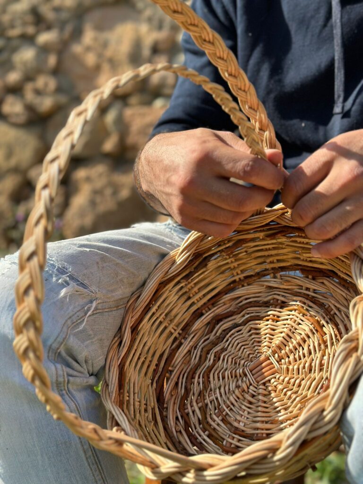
**Planning a pinch grasp: is the woven basket base @ column 232, row 339 narrower than the 12 cm finger gap?**
Nope.

**What's the distance from my viewpoint to the woven basket base @ column 232, row 339? Use a full sentence.**
The woven basket base @ column 232, row 339 sits 66.7 cm from the camera.

